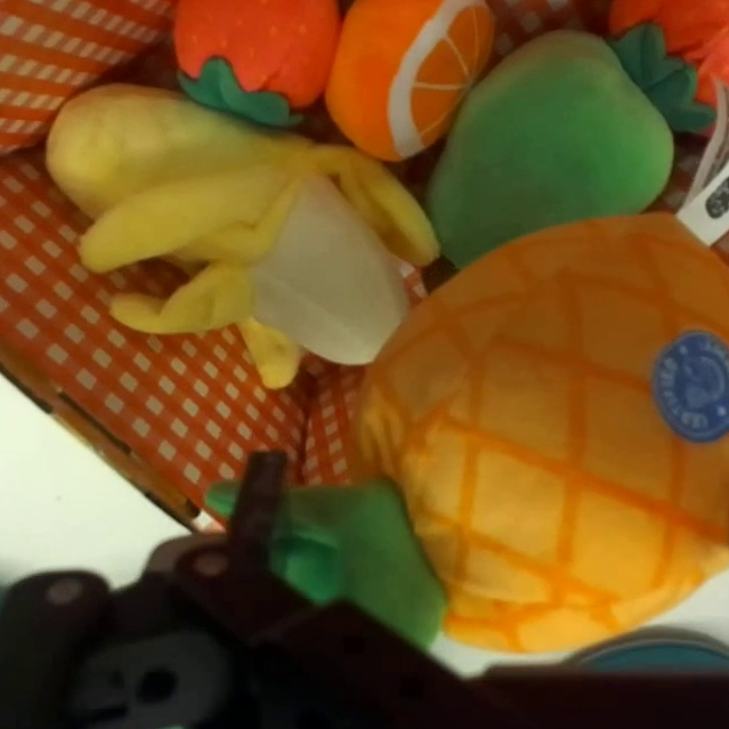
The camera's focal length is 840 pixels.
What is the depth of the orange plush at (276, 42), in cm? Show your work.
True span ≈ 4.8 cm
Edge pixels: (173, 42), (335, 42)
Span in pixels = 335 - 173 = 162 px
Depth = focal length * true span / span in pixels = 840 * 4.8 / 162 = 24.9 cm
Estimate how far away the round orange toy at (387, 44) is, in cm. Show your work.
True span ≈ 4.1 cm
Edge pixels: (345, 18), (466, 92)
Span in pixels = sqrt((466 - 345)^2 + (92 - 18)^2) = 142 px
Depth = focal length * true span / span in pixels = 840 * 4.1 / 142 = 24.3 cm
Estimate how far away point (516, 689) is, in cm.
9.3
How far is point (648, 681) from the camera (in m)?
0.096
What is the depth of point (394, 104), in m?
0.241
